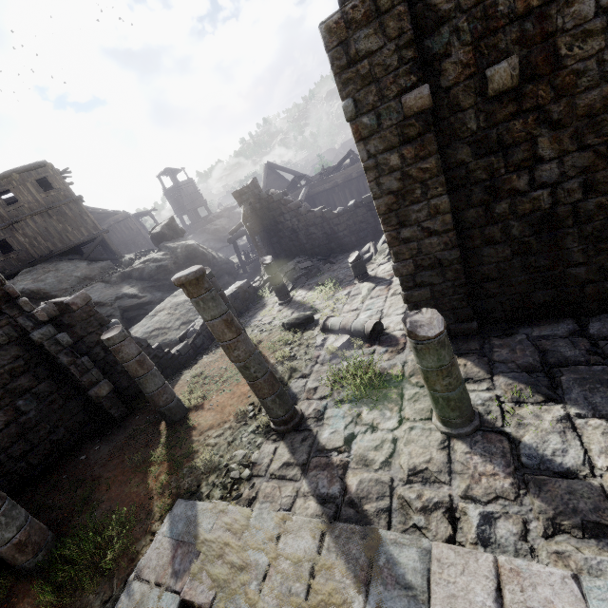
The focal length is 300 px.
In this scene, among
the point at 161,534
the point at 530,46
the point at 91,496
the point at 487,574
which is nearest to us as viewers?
the point at 487,574

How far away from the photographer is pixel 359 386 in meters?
6.89

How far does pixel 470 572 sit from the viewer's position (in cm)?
322

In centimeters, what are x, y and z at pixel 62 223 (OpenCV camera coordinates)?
(-1817, -603, 2284)

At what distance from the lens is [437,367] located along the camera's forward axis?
440cm

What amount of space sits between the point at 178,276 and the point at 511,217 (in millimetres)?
6116

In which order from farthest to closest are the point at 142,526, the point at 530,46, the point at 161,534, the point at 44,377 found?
the point at 44,377 → the point at 142,526 → the point at 161,534 → the point at 530,46

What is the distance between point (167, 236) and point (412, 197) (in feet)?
71.3

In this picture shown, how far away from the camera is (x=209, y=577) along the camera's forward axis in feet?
14.1

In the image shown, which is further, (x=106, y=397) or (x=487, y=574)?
(x=106, y=397)

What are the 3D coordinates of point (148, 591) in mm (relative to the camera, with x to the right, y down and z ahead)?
(-2345, 4339, 4590)

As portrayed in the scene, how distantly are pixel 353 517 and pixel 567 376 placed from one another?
4.20 m

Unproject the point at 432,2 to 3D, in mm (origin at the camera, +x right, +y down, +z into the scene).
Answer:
(1937, -4538, 4574)

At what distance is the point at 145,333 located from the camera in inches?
569

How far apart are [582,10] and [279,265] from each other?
15.6 meters

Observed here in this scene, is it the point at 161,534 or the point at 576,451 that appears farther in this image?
the point at 161,534

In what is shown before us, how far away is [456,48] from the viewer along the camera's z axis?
15.6 feet

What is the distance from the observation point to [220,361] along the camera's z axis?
10.8m

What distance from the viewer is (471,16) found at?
14.9 feet

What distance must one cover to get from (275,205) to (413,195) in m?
13.0

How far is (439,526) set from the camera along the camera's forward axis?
397cm

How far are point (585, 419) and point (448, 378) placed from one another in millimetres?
2022

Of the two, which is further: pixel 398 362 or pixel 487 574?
pixel 398 362
